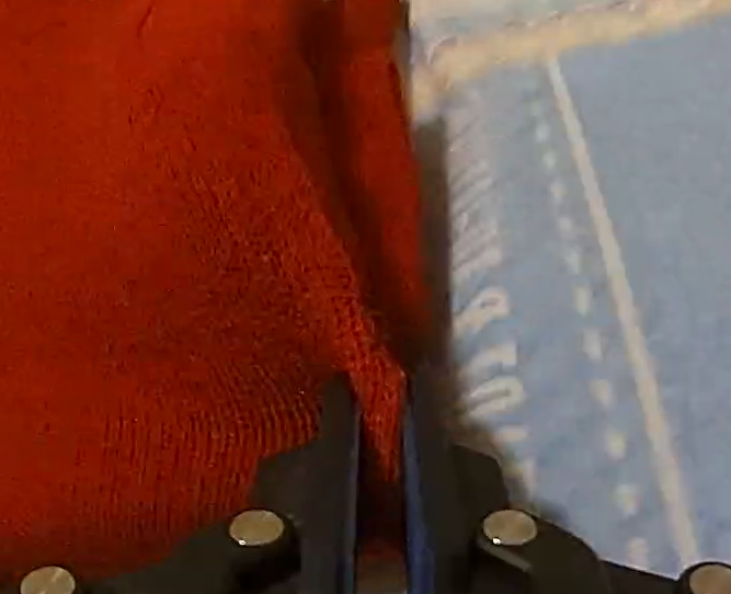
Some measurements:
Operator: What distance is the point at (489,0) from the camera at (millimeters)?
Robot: Around 223 mm.
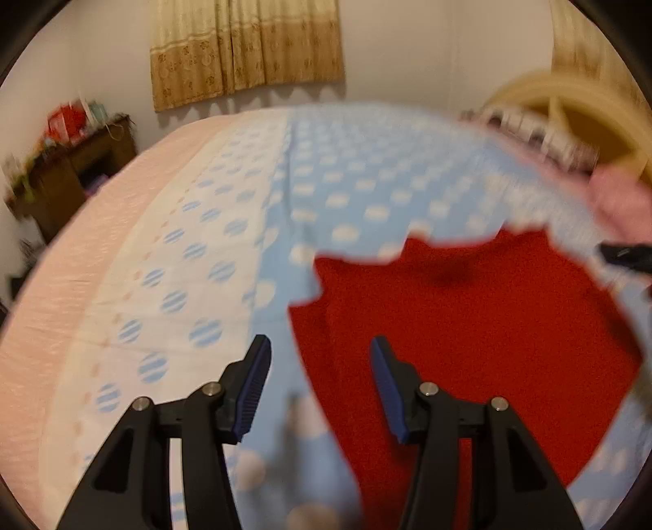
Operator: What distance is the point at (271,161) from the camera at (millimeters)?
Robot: Around 414 mm.
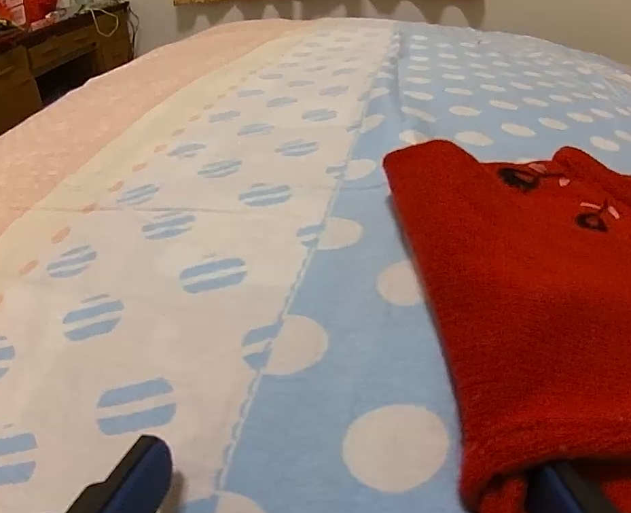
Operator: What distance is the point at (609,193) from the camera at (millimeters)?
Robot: Around 225 mm.
